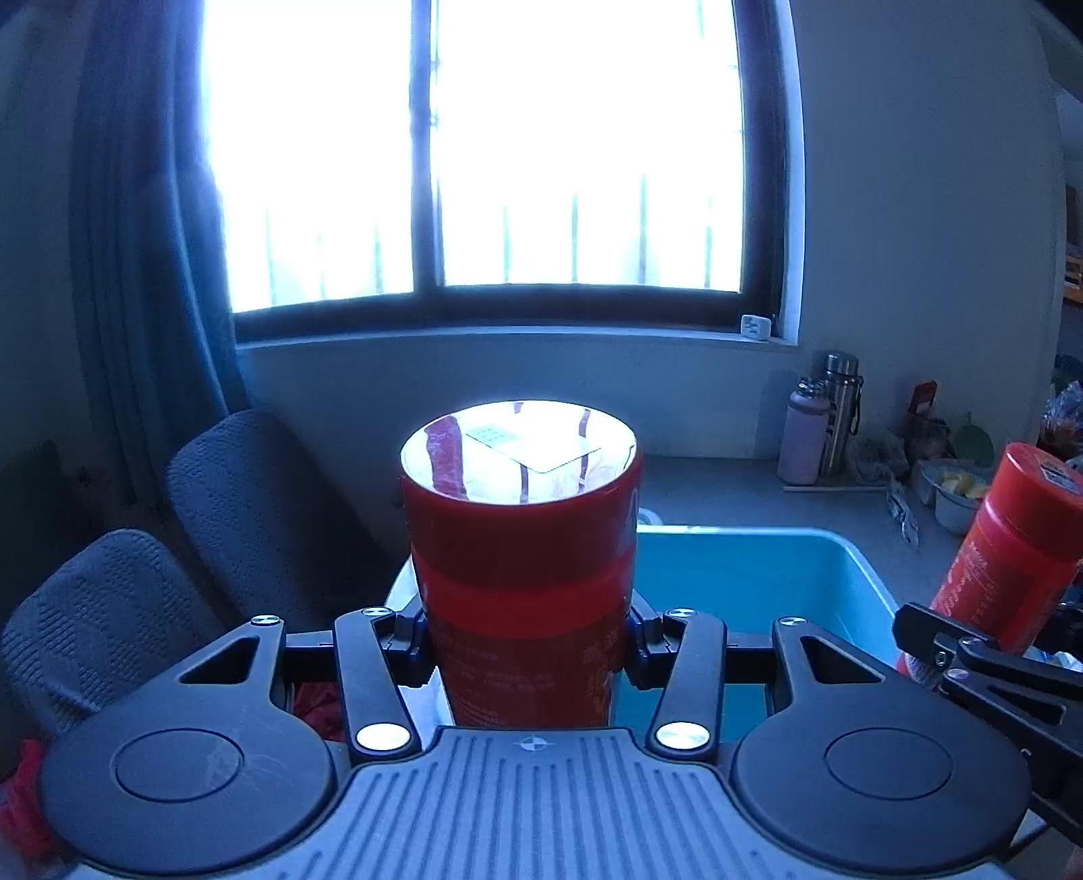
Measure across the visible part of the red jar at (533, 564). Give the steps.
Physical span ≈ 4.3 cm
Opposite edges: (413, 564), (633, 564)
Span in the image = 633 − 413 = 220 px
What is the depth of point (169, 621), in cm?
58.2
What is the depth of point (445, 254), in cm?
99.2
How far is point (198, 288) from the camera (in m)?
0.79
